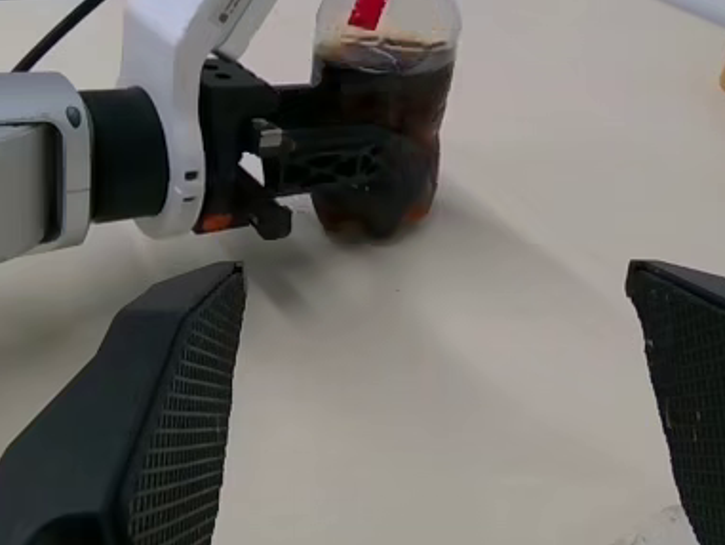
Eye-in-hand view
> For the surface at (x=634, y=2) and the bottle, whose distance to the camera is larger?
It would be the surface at (x=634, y=2).
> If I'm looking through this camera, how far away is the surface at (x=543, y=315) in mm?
It's roughly 345 mm from the lens.
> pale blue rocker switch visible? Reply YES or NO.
NO.
